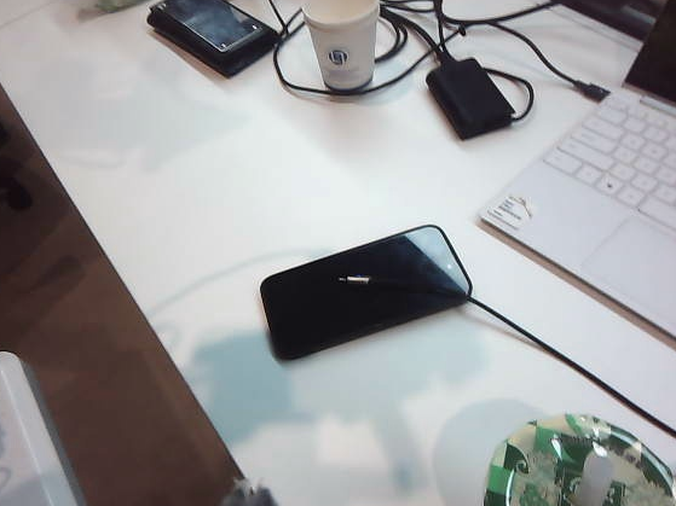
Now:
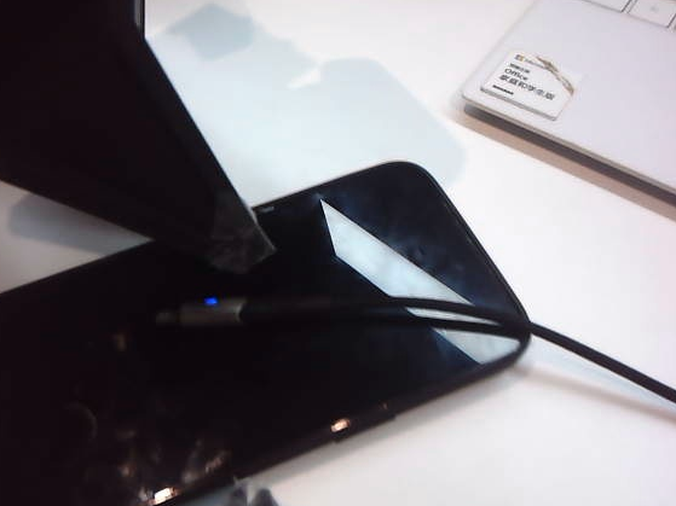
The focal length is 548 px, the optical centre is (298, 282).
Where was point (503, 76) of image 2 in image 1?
[500, 206]
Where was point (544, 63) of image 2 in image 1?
[522, 201]
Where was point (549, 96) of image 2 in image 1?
[519, 217]
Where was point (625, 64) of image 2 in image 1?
[562, 204]
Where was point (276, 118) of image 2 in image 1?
[393, 217]
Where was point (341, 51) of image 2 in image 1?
[428, 184]
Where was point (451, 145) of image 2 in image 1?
[470, 236]
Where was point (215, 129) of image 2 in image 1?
[366, 220]
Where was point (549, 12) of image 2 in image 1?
[533, 173]
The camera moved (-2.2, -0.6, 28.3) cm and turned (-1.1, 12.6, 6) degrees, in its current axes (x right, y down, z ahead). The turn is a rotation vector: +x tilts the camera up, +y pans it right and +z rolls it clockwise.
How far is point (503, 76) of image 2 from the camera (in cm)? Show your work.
In image 1: (500, 206)
Lens distortion: small
Corrected for the turn = (500, 206) rotated by (1.1, -12.6, -6) degrees = (363, 186)
Parallax in x = 363 - 503 = -140 px
Pixels from centre = 363 - 298 = 65 px
Depth = (focal length × move right - pixels from centre × move ahead) / parallax = (548 × (-2.2) - 65 × 28.3) / (-140) = (-1205.6 - 1839.5) / (-140) = -3045.1 / (-140) = 21.8 cm
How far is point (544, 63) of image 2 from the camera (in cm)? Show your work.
In image 1: (522, 201)
Lens distortion: small
Corrected for the turn = (522, 201) rotated by (1.1, -12.6, -6) degrees = (382, 180)
Parallax in x = 382 - 544 = -162 px
Pixels from centre = 382 - 298 = 84 px
Depth = (focal length × move right - pixels from centre × move ahead) / parallax = (548 × (-2.2) - 84 × 28.3) / (-162) = (-1205.6 - 2377.2) / (-162) = -3582.8 / (-162) = 22.1 cm
